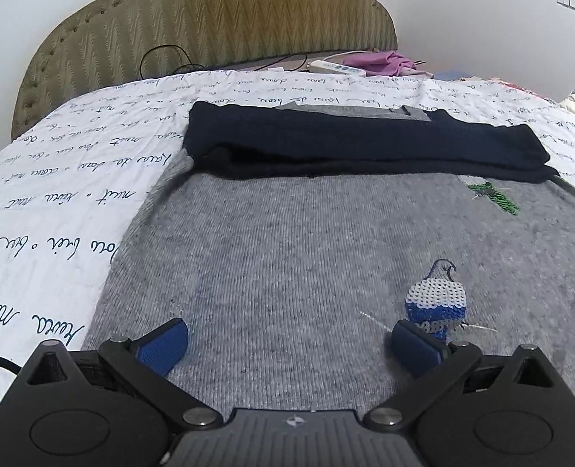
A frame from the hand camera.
Q: At what distance from the camera does the point at (257, 74) appear in inches?
A: In this image, the depth of the point at (257, 74) is roughly 23 in.
Q: depth from camera for the point at (133, 261)
In inches, please.
A: The point at (133, 261) sits 6 in from the camera.
Q: In this picture, how far from the camera is the point at (268, 152) in inches?
A: The point at (268, 152) lies at roughly 10 in from the camera.
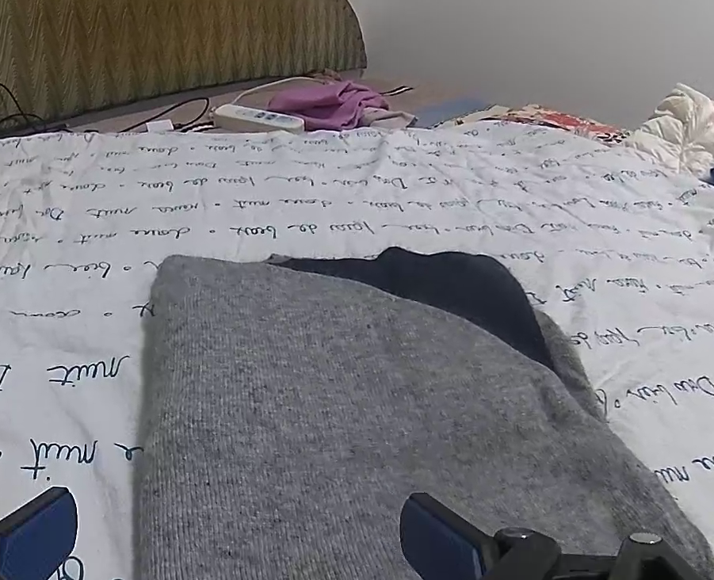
Q: At what distance from the camera does the point at (277, 482) appear in inches?
A: In this image, the depth of the point at (277, 482) is roughly 8 in.
Q: depth from camera for the point at (206, 518)
In inches, please.
A: The point at (206, 518) sits 7 in from the camera.
Q: In this picture, how far from the camera is the point at (317, 51) in inches?
A: The point at (317, 51) lies at roughly 76 in from the camera.
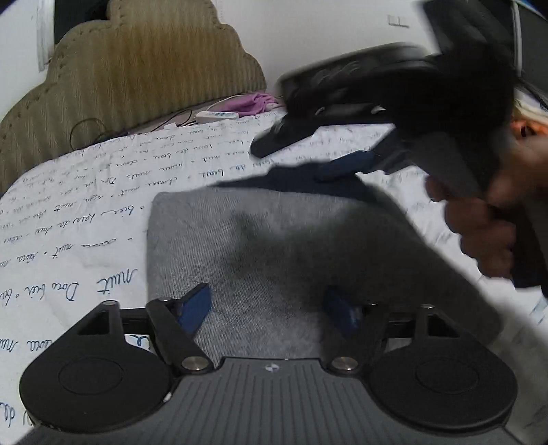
Q: At what distance from the camera does the point at (97, 63) appear in inches?
A: In this image, the depth of the point at (97, 63) is roughly 27 in.
Q: depth from camera for the point at (130, 264)
In inches, please.
A: The point at (130, 264) sits 8 in from the camera.
Q: In this picture, how far from the camera is the point at (127, 94) in inches?
A: The point at (127, 94) lies at roughly 35 in from the camera.
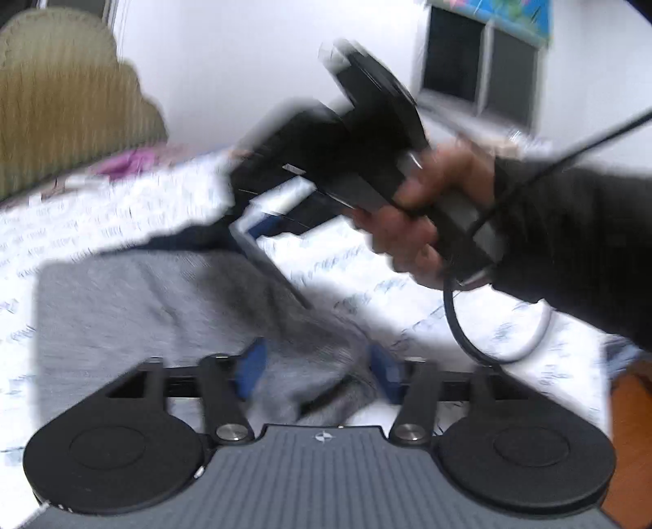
Q: At what distance from the camera does the point at (426, 333) appear in inches?
A: In this image, the depth of the point at (426, 333) is roughly 10 in.
Q: depth from camera for the point at (160, 63)
In inches, please.
A: The point at (160, 63) sits 58 in from the camera.
Q: In this picture, how far from the camera is the point at (293, 29) in inches?
A: The point at (293, 29) lies at roughly 61 in from the camera.
